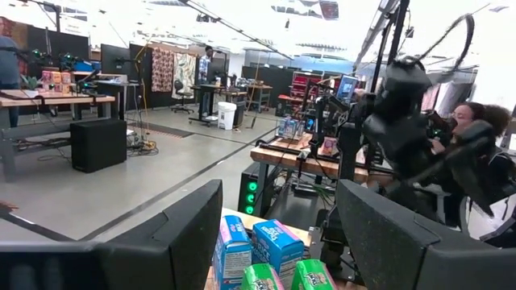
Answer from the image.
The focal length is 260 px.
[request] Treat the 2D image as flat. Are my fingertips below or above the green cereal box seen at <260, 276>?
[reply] above
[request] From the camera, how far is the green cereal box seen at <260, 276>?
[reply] ~28.0 centimeters
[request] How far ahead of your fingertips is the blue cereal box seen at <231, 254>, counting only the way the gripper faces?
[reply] ~16.7 centimeters
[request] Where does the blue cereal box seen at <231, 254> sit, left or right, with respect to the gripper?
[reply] left
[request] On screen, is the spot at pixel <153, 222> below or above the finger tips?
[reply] below
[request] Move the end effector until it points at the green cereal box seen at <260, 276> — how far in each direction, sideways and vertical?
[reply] left: 0.9 centimeters, down: 17.1 centimeters
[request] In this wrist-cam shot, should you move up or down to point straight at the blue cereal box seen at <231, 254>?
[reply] down
